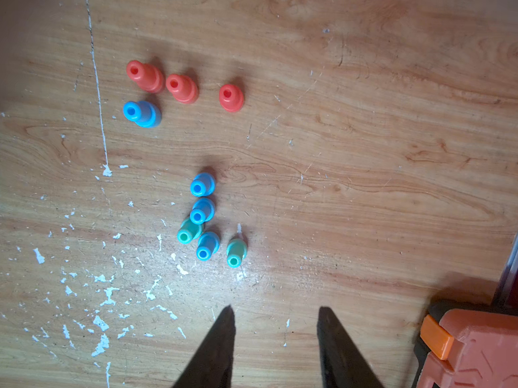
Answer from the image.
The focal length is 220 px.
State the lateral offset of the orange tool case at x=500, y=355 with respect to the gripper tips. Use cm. 27.6 cm right to line up with the orange tool case at x=500, y=355.
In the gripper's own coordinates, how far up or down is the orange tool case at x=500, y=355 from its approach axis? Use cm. The TCP, moving up or down in the gripper frame to center on the orange tool case at x=500, y=355, needs to go 20.4 cm down.
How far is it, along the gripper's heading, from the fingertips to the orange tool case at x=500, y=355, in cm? Approximately 10.5 cm.
